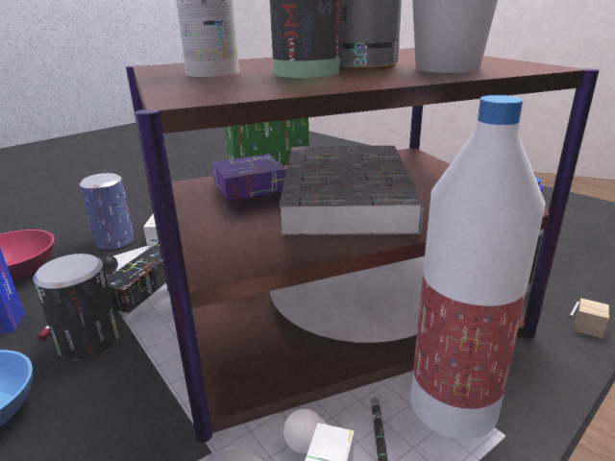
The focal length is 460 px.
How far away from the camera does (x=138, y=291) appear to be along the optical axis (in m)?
0.651

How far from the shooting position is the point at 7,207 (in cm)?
99.2

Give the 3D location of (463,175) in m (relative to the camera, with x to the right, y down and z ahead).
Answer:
(0.120, -0.042, 0.356)

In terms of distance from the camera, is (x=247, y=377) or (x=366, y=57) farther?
(x=247, y=377)

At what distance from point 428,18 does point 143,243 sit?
0.608m

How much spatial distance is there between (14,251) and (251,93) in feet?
2.049

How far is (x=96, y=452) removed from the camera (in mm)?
442

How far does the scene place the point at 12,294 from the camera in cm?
61.5

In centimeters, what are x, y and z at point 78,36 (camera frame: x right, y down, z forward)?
(-72.7, -61.5, 147.4)

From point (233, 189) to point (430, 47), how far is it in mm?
268

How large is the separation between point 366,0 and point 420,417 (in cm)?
41.0

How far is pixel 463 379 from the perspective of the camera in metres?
0.414

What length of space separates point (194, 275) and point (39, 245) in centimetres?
51.3

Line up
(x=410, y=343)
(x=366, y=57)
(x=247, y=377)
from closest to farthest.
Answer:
(x=366, y=57)
(x=247, y=377)
(x=410, y=343)

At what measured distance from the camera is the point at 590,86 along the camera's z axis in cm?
43.9

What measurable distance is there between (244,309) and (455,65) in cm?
38.5

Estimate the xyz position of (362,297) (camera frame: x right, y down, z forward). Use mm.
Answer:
(74, 90, 626)

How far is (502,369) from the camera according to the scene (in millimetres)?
415

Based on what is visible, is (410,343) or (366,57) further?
(410,343)

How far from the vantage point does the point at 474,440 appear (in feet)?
1.455

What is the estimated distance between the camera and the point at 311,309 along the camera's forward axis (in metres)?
0.598

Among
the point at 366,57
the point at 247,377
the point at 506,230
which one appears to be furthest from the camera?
the point at 247,377
